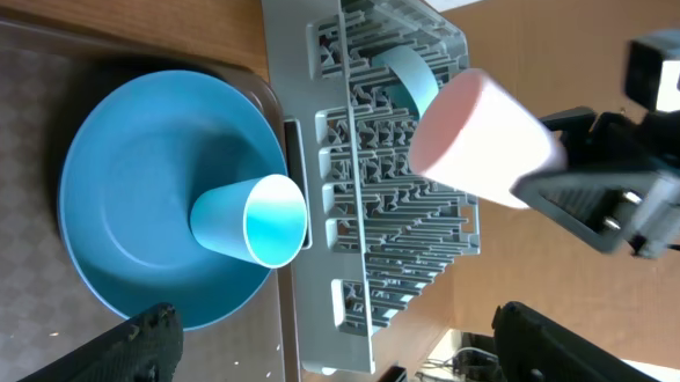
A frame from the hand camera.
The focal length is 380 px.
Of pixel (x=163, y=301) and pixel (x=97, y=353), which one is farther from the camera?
Pixel (x=163, y=301).
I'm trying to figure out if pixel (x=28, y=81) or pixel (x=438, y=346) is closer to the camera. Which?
Pixel (x=28, y=81).
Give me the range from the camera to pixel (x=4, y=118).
About 0.233 m.
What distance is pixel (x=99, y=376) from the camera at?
About 0.066 m.
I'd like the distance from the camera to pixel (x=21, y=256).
About 0.239 m.
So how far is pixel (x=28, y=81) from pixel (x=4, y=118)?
About 0.029 m.
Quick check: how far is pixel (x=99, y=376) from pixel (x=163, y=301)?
About 0.264 m.
